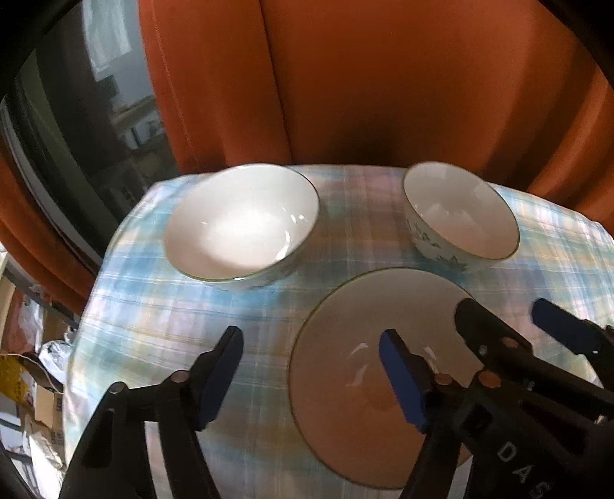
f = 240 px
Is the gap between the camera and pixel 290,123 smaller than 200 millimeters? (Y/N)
N.

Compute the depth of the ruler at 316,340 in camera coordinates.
Not in view.

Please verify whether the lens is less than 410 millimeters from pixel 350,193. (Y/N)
Y.

